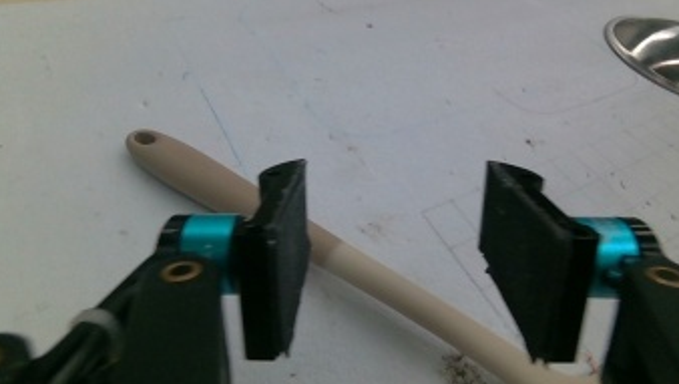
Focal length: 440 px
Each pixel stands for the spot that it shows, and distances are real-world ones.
As the crow flies, the spot at 123,1 to the spot at 17,380 is 34.0 centimetres.
Measured from the camera, the spot at 17,380 is 5.1 centimetres away.
From the viewpoint of this photo, the spot at 33,15 is 29.6 centimetres away.
Measured point to point, the spot at 334,270 and the spot at 563,19 are 35.9 centimetres apart.
Between the spot at 563,19 and the spot at 123,1, the one that lies farther from the camera is the spot at 563,19.
The spot at 334,270 appears at a camera distance of 18.3 centimetres.
